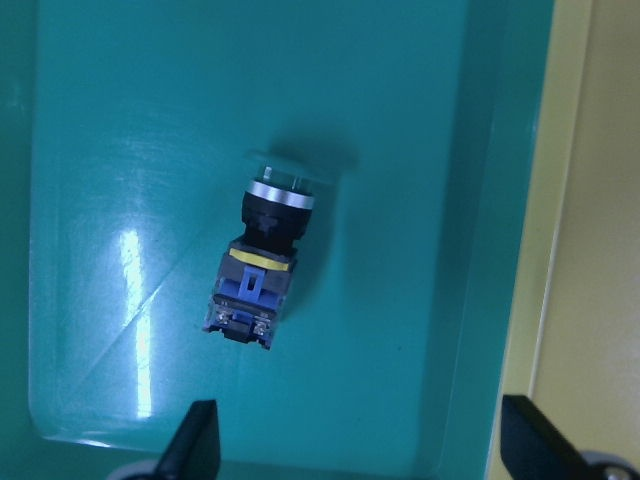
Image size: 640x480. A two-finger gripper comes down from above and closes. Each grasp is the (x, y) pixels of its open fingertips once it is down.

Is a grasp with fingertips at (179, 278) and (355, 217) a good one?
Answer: Yes

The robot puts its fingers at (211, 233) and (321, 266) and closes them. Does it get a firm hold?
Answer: Yes

